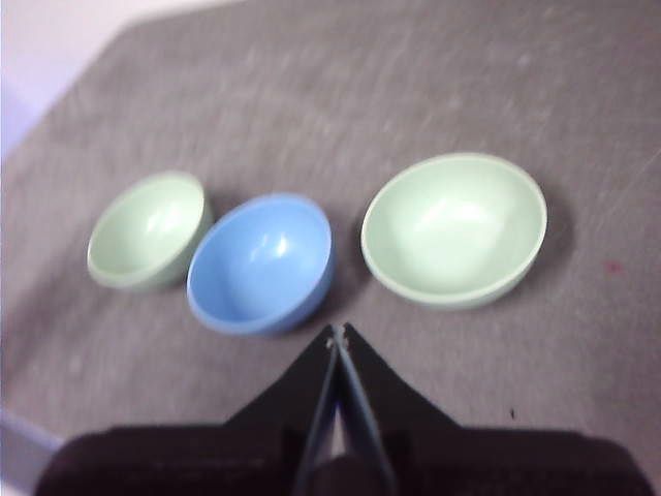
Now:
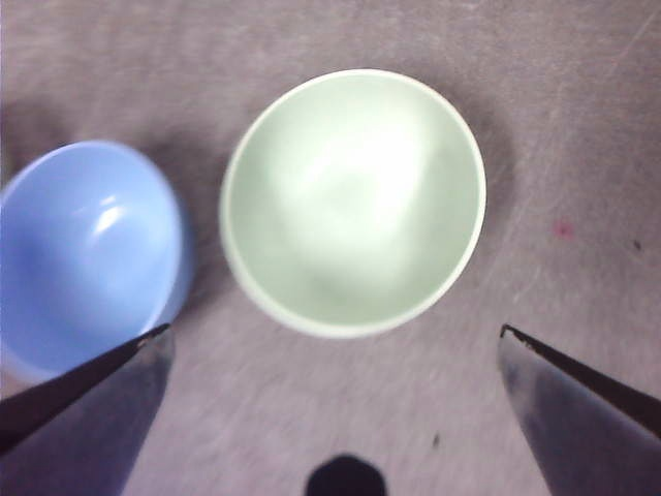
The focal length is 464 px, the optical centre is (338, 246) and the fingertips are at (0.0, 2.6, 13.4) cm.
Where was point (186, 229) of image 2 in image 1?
[332, 250]
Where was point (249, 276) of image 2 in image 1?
[376, 270]
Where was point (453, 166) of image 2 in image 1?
[525, 217]
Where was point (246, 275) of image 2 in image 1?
[376, 269]
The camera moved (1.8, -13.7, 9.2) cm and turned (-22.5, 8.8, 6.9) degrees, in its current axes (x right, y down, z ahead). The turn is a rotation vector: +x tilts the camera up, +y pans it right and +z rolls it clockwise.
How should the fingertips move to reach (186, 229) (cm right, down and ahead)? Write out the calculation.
In image 1: (332, 250)
Lens distortion: small
Without the rotation = (332, 250) rotated by (22.5, -8.8, -6.9) degrees = (245, 63)
Parallax in y = 63 − 229 = -166 px
Pixels from centre = 63 − 246 = -183 px
Depth = (focal length × move down − pixels from centre × move ahead) / parallax = (464 × (-13.7) − (-183) × 9.2) / (-166) = (-6356.8 − (-1683.6)) / (-166) = -4673.2 / (-166) = 28.2 cm
Right of the camera = (x − centre x) × depth / focal length = (186 − 338) × 28.2 / 464 = -9.2 cm
Down from the camera = (y − centre y) × depth / focal length = (229 − 246) × 28.2 / 464 = -1.0 cm
Offset = (right, down, depth) − fingertips = (-9.2, -1.0, 28.2) − (0.0, 2.6, 13.4) = (-9.2, -3.6, 14.8) cm
Would closing now pinch that exact spot? no
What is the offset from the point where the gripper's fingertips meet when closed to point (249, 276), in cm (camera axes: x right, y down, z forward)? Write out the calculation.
In image 1: (376, 270)
Lens distortion: small
Without the rotation = (376, 270) rotated by (22.5, -8.8, -6.9) degrees = (295, 81)
Parallax in y = 81 − 276 = -195 px
Pixels from centre = 81 − 246 = -165 px
Depth = (focal length × move down − pixels from centre × move ahead) / parallax = (464 × (-13.7) − (-165) × 9.2) / (-195) = (-6356.8 − (-1518)) / (-195) = -4838.8 / (-195) = 24.8 cm
Right of the camera = (x − centre x) × depth / focal length = (249 − 338) × 24.8 / 464 = -4.8 cm
Down from the camera = (y − centre y) × depth / focal length = (276 − 246) × 24.8 / 464 = 1.6 cm
Offset = (right, down, depth) − fingertips = (-4.8, 1.6, 24.8) − (0.0, 2.6, 13.4) = (-4.8, -1.0, 11.4) cm
Would closing now pinch that exact spot? no
